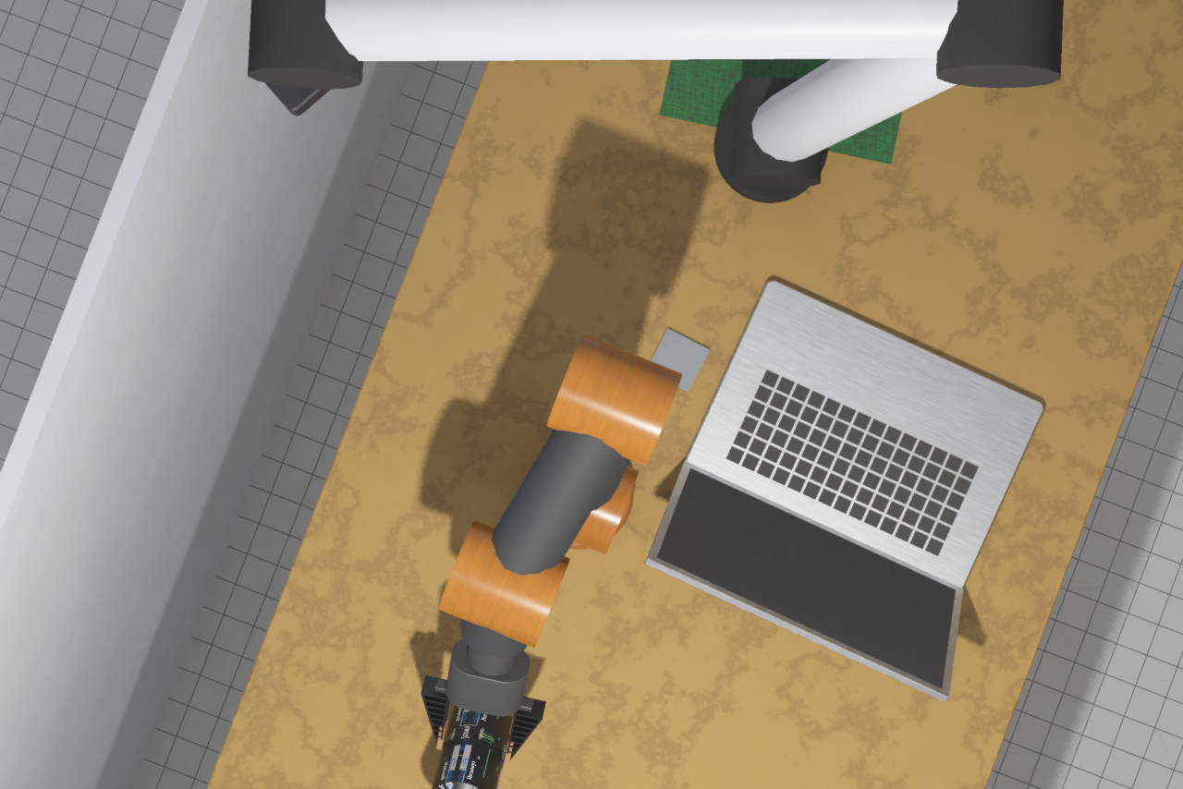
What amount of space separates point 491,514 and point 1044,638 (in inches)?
49.48

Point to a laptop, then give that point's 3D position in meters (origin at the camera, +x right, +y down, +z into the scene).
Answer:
(845, 486), at (0.286, 0.104, 2.394)

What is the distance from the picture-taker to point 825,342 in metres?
2.401

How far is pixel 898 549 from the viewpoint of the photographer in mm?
2393

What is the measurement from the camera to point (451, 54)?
69.46 inches

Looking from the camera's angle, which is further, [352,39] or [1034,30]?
[352,39]

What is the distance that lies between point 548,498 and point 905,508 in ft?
1.706

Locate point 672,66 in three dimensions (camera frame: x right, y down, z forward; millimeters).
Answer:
(92, -374, 2422)

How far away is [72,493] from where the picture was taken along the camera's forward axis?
2.190m

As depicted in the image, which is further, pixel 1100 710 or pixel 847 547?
pixel 1100 710

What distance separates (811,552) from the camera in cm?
233.6

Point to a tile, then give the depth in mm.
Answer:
[680,357], 2407 mm

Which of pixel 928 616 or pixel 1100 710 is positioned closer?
pixel 928 616

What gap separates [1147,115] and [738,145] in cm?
49.6

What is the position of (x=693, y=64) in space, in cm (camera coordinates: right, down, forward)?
(11.7, -37.7, 242.2)

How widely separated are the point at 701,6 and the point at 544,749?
1014 millimetres

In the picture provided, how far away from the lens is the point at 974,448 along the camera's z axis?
7.862ft

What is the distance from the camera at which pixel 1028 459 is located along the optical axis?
240.8 cm

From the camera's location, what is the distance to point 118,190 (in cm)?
197.9
